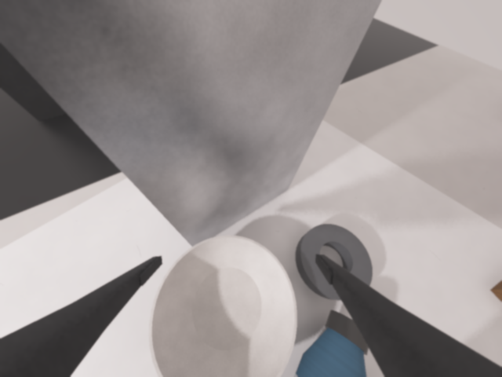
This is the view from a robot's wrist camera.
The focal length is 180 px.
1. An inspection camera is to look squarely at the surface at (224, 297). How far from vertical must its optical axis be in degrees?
roughly 0°
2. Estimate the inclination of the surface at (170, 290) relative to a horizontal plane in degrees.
roughly 57°
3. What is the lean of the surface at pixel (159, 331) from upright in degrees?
roughly 28°
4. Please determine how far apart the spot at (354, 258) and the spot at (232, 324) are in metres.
roughly 0.128 m
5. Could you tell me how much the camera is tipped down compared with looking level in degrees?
roughly 59°
